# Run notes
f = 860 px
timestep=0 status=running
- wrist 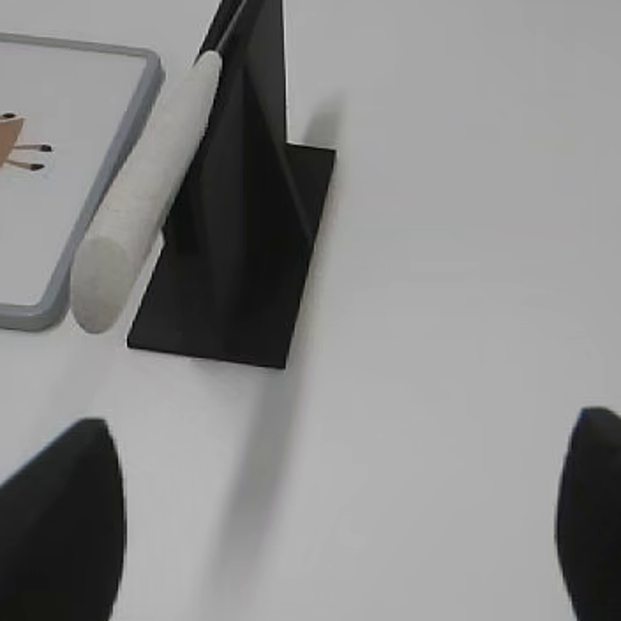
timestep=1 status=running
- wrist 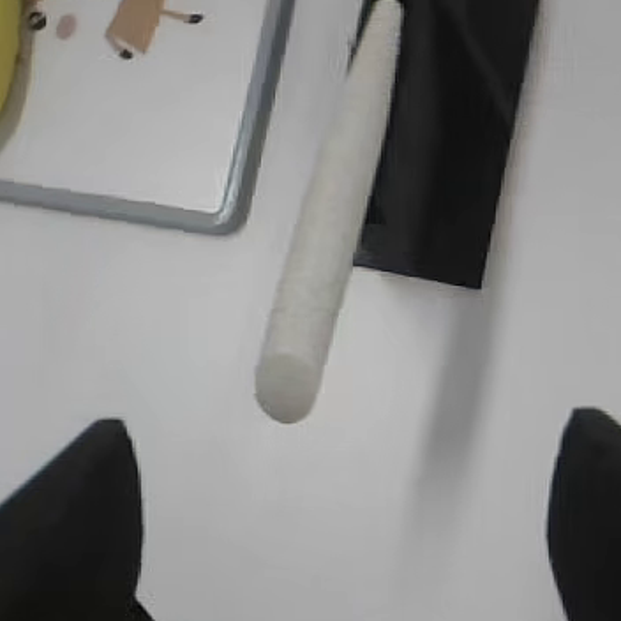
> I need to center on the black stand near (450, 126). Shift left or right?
right
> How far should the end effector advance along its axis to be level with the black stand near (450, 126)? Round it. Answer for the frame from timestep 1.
28 centimeters
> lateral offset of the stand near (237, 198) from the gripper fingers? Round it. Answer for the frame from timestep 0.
left: 5 centimeters
